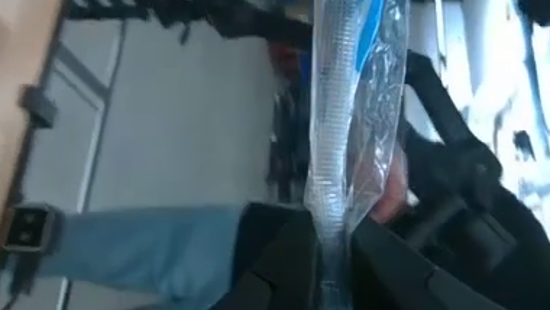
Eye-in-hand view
Prompt: the camera and the wrapper seen at 356,49 less than 0.7 ft apart?
A: Yes B: No
Response: A

Prompt: Distance of the wrapper seen at 356,49 relative to point 125,200?
A: 4.3 ft B: 8.2 ft
Response: B

Prompt: How far away from the viewer does point 168,54 sit?
A: 9.6 ft B: 14.7 ft
Response: A

Prompt: Between point 168,54 and point 142,86, what's the distance?
A: 1.4 ft B: 2.8 ft C: 5.7 ft D: 11.7 ft
Response: A

Prompt: What's the depth to point 15,218?
A: 1.5 ft B: 2.5 ft C: 4.1 ft D: 6.8 ft
Response: A

